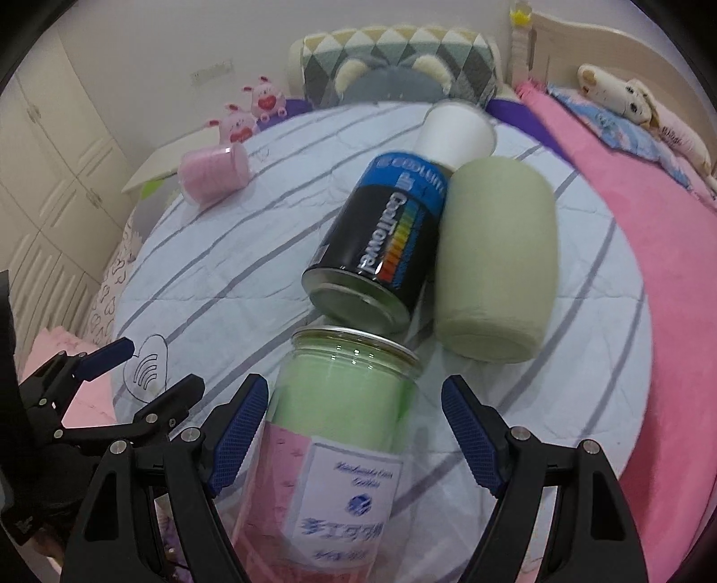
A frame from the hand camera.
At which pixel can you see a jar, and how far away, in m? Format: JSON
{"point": [340, 448], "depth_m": 0.092}

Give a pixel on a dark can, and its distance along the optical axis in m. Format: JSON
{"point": [381, 250], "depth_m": 0.130}

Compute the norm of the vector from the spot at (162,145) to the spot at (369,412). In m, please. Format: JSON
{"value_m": 1.863}

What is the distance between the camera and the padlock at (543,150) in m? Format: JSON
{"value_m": null}

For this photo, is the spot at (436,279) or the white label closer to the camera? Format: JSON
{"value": "white label"}

